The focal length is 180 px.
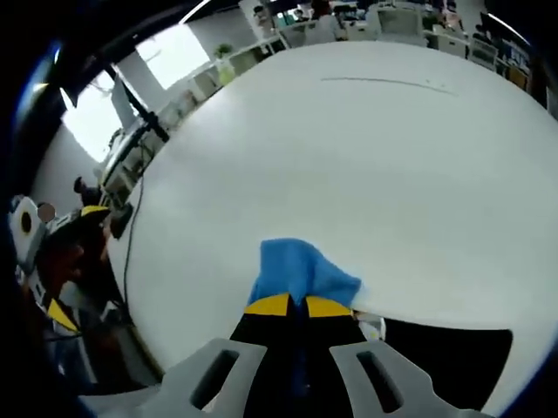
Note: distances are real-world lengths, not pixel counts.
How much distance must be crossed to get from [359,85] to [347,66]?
154 mm

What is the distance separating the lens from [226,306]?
148mm

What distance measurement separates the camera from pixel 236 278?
16.0cm

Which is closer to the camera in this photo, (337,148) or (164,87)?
(337,148)

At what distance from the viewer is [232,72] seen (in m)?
2.840

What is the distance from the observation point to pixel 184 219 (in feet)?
0.755

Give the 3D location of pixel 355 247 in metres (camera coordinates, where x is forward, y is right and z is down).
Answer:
(0.139, 0.054, 0.028)

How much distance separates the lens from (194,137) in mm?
379

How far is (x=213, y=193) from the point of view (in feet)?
0.765

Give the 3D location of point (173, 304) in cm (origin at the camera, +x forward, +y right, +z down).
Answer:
(16.7, -13.5, 10.8)

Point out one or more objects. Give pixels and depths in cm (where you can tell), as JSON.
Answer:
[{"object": "round white table", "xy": [349, 157], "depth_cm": 18.7}, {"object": "mirror", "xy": [453, 357]}, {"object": "blue cloth", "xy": [301, 274], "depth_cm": 11.2}]

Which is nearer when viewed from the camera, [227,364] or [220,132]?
[227,364]

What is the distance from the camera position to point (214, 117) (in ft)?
1.311

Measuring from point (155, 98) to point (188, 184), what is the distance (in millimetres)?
4497

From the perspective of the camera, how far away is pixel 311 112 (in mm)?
257

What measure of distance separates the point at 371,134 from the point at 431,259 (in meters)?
0.158

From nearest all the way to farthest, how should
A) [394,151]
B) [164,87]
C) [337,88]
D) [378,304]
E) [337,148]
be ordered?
[378,304] → [394,151] → [337,148] → [337,88] → [164,87]
